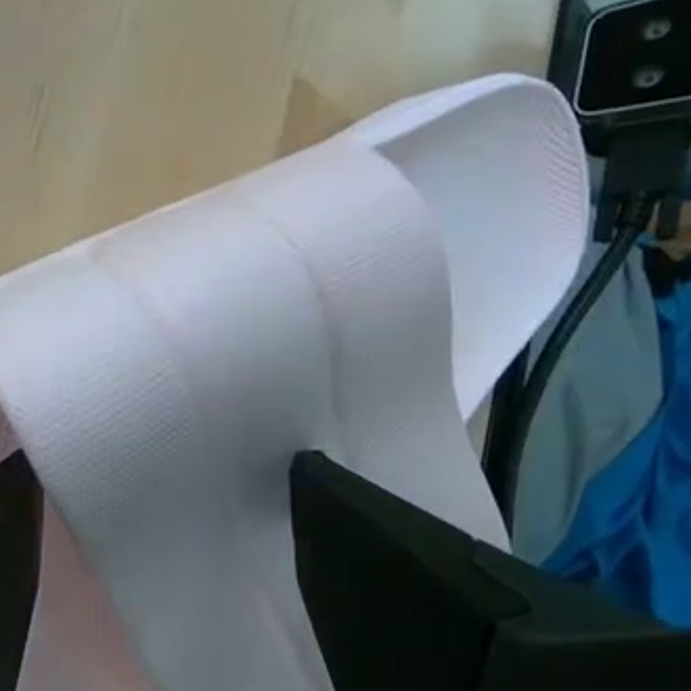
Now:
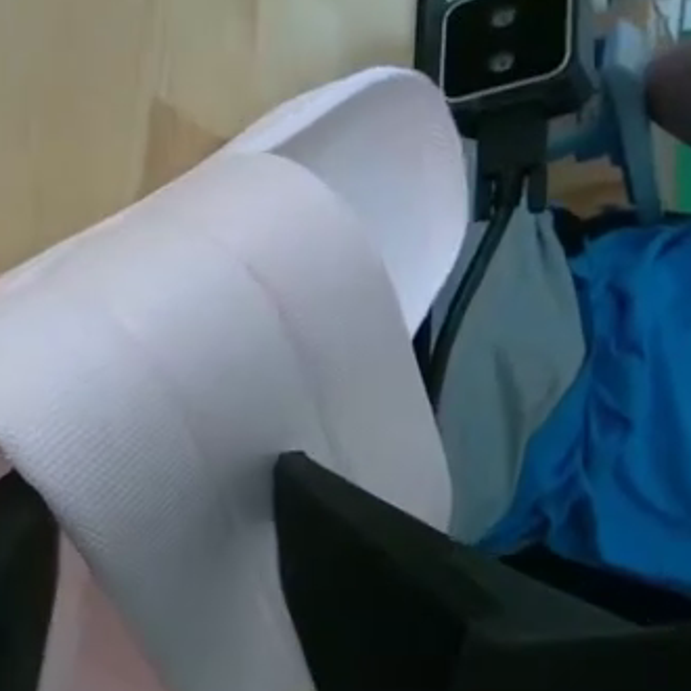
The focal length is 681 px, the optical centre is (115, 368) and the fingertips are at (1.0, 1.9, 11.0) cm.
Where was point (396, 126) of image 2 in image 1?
[512, 137]
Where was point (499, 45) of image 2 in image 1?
[648, 58]
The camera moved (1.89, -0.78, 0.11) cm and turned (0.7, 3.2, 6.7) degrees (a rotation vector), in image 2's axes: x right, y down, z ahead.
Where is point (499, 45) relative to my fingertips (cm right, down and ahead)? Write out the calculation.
Same point in image 1: (648, 58)
Lens distortion: small
Corrected for the turn = (648, 58) rotated by (-0.7, -3.2, -6.7) degrees = (550, 25)
Shift in x = 550 - 499 = 51 px
Pixels from centre = 550 - 115 = 435 px
Depth = (focal length × move right - pixels from centre × move ahead) / shift = (681 × 1.89 - 435 × 0.11) / 51 = (1287.09 - 47.85) / 51 = 1239.24 / 51 = 24.3 cm
Right of the camera ≈ 13.9 cm
Down from the camera ≈ -11.7 cm
Offset = (right, down, depth) - fingertips = (13.9, -11.7, 24.3) - (1.0, 1.9, 11.0) = (12.9, -13.6, 13.3) cm
Would closing now pinch that exact spot? no
